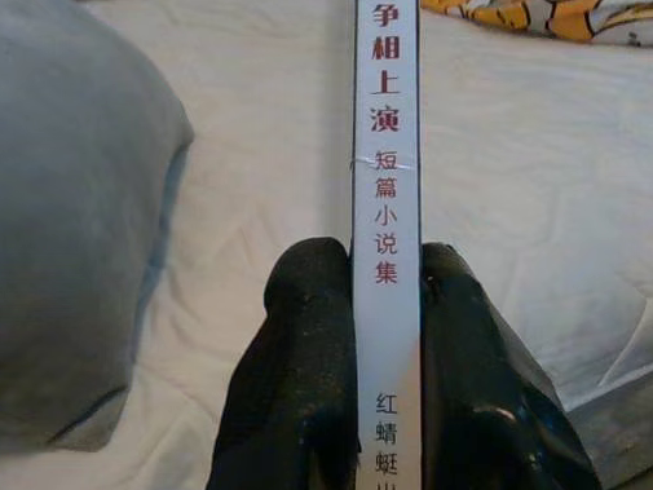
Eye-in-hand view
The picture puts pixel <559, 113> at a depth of 25.0 inches.
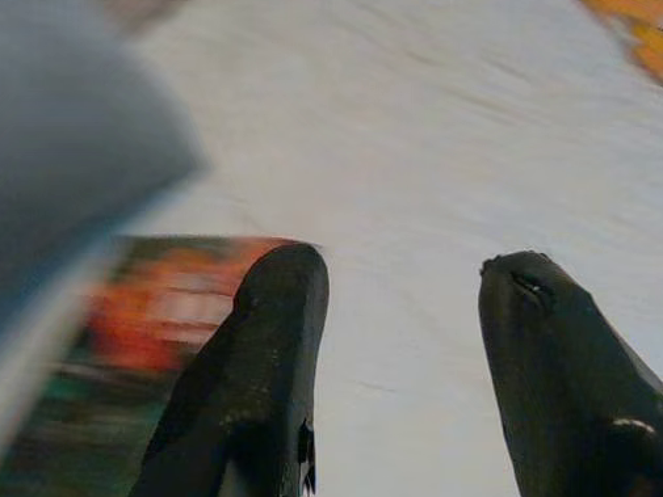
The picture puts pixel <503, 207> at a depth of 17.5 inches.
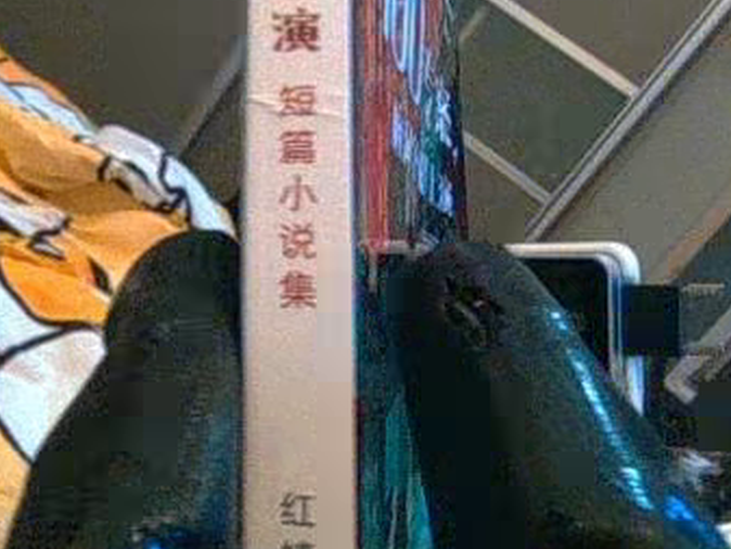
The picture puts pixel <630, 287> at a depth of 10.1 inches.
